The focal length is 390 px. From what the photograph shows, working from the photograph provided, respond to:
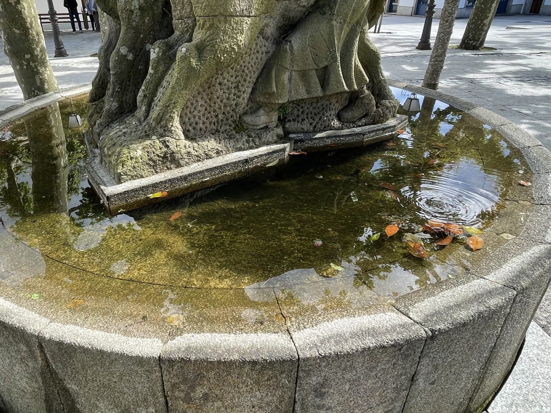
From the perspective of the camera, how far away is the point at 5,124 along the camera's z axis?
143 inches

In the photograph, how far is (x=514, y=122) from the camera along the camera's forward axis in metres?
6.03

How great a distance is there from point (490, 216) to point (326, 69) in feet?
5.35

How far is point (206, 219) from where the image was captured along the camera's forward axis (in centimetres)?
247

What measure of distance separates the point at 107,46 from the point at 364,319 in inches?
134

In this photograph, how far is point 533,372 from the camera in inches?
97.9

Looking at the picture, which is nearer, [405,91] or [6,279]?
[6,279]

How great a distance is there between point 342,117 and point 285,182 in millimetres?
1078

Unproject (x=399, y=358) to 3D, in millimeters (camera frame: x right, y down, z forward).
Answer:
(459, 571, 1665)

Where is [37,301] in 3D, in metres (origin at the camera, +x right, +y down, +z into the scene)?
(-1.08, 0.43, 1.69)

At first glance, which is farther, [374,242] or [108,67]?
[108,67]

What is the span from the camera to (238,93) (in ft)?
10.0

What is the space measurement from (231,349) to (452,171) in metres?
2.42

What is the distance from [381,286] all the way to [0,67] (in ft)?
37.9

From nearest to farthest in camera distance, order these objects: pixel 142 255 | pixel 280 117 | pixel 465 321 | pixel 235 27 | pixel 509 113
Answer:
1. pixel 465 321
2. pixel 142 255
3. pixel 235 27
4. pixel 280 117
5. pixel 509 113

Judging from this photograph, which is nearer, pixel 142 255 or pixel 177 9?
pixel 142 255

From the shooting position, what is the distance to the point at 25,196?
8.49 feet

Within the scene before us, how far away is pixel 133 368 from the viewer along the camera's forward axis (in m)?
1.48

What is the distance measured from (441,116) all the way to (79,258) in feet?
12.6

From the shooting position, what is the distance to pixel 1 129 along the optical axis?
139 inches

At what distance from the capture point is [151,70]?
2.82m

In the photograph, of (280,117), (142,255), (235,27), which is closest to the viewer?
(142,255)

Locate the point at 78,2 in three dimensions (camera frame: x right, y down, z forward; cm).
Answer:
(-1177, -1223, 2083)
